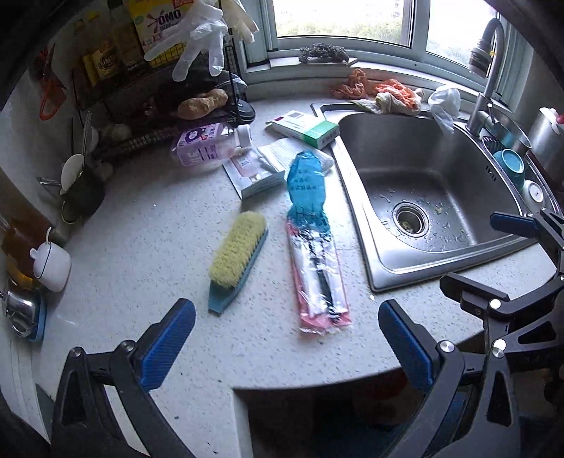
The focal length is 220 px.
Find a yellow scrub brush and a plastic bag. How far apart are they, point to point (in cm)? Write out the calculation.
Yellow scrub brush: at (233, 260), depth ≈ 20.9 cm
Plastic bag: at (324, 309), depth ≈ 19.3 cm
Difference in the image plane ≈ 9.8 cm
Depth difference = 20.9 − 19.3 = 1.6 cm
Total distance = √(difference in the image plane² + depth difference²) = √(9.8² + 1.6²) = 9.9 cm
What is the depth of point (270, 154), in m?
0.307
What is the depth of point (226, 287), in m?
0.203
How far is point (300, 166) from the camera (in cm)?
23.0
